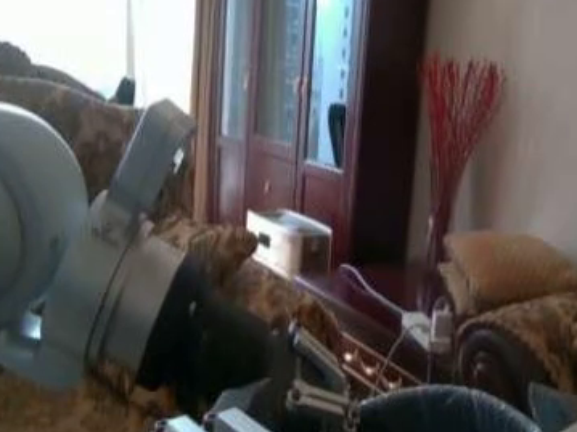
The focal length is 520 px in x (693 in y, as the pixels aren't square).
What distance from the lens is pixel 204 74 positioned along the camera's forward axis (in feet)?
12.166

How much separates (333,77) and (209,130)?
1.258 m

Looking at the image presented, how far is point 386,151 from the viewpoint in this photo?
2.629m

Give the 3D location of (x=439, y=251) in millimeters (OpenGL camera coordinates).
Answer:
(712, -122, -2369)

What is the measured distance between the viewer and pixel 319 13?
2.750 metres

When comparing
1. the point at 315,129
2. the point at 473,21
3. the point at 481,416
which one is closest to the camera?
the point at 481,416

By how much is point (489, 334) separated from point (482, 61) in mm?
1375

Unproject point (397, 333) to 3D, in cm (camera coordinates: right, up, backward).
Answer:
(37.4, -29.5, -172.6)

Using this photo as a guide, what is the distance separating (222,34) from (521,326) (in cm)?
280.7

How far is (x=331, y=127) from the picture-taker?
8.879 ft

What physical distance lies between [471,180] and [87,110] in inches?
66.19

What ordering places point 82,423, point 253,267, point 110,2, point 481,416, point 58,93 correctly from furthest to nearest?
point 110,2 → point 58,93 → point 253,267 → point 82,423 → point 481,416

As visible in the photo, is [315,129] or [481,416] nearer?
[481,416]

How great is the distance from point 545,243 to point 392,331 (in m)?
0.724

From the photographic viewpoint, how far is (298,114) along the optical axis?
285.7 centimetres

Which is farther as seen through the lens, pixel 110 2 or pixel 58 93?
pixel 110 2

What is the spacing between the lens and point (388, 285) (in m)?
2.153

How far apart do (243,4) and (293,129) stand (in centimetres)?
87.5

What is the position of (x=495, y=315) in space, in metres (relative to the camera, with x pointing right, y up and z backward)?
(0.564, -0.202, -1.348)

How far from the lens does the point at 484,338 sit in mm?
1344

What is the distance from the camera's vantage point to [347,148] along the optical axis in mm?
2557

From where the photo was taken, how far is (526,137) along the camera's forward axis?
7.221 ft

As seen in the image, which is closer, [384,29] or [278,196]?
[384,29]
